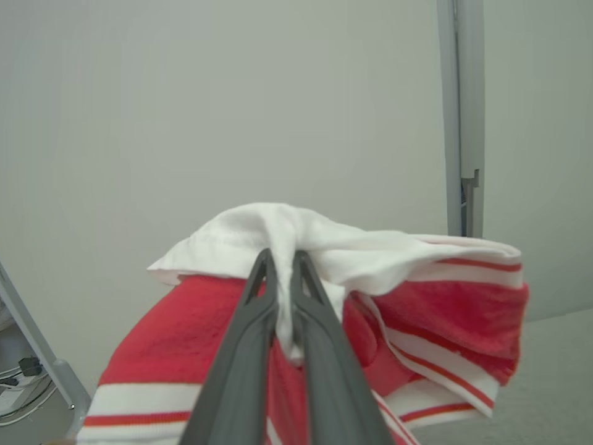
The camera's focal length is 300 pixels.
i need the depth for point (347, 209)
60 centimetres.
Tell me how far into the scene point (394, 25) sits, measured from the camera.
51 centimetres.
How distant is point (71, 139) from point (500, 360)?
69 centimetres.
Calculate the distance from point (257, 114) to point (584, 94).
58 centimetres.
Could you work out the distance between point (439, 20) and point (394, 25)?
8 centimetres.
